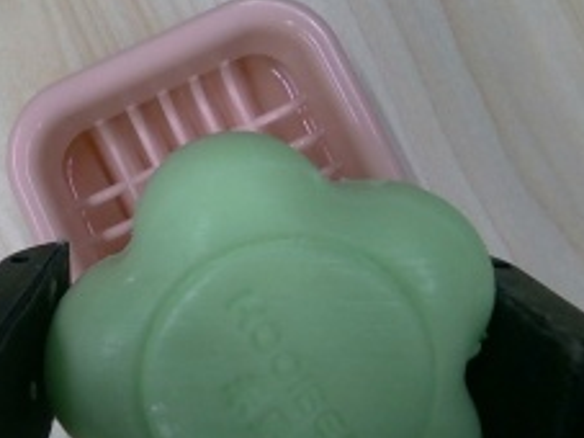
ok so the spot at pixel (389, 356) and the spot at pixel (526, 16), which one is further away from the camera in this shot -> My answer is the spot at pixel (526, 16).
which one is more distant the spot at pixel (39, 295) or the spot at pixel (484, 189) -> The spot at pixel (484, 189) sits farther back.
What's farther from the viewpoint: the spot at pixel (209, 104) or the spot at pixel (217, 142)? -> The more distant is the spot at pixel (209, 104).
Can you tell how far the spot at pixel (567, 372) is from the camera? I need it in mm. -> 71 mm.
